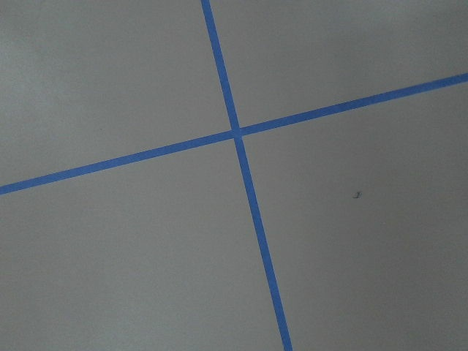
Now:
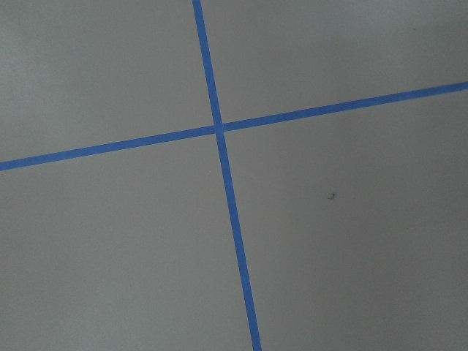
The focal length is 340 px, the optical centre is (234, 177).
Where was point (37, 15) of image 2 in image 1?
[49, 32]
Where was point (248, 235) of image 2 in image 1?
[272, 238]
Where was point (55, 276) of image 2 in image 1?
[85, 289]
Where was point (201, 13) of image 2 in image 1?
[211, 17]
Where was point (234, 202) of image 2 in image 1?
[256, 206]
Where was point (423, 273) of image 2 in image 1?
[454, 268]
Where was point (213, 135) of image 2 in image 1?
[231, 140]
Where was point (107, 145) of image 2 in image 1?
[127, 156]
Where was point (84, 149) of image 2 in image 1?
[104, 162]
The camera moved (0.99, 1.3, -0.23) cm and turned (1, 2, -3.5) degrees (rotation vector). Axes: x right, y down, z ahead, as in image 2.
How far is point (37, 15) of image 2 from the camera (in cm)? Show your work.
Same point in image 1: (49, 32)
Lens distortion: small
Corrected for the turn = (49, 32) rotated by (-1, -2, 3.5) degrees = (44, 25)
Shift in y = 25 − 15 = 10 px
Pixels from centre = 25 − 177 = -152 px
Depth = (focal length × move down − pixels from centre × move ahead) / shift = (340 × 1.3 − (-152) × (-0.23)) / 10 = (442 − 34.96) / 10 = 407.04 / 10 = 40.7 cm
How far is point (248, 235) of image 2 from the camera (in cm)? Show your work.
Same point in image 1: (272, 238)
Lens distortion: small
Corrected for the turn = (272, 238) rotated by (-1, -2, 3.5) degrees = (256, 246)
Shift in y = 246 − 235 = 11 px
Pixels from centre = 246 − 177 = 69 px
Depth = (focal length × move down − pixels from centre × move ahead) / shift = (340 × 1.3 − 69 × (-0.23)) / 11 = (442 − (-15.87)) / 11 = 457.87 / 11 = 41.6 cm
